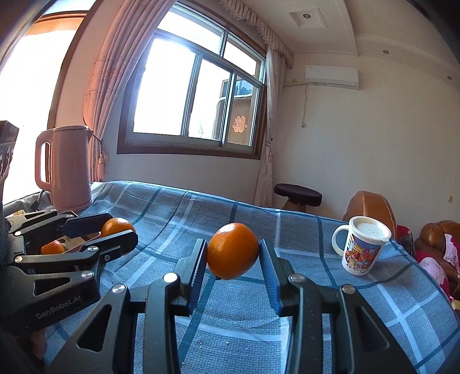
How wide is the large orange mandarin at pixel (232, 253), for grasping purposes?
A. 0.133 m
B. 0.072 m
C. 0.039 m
C
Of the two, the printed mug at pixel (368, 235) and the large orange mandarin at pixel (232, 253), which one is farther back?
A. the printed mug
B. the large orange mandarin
A
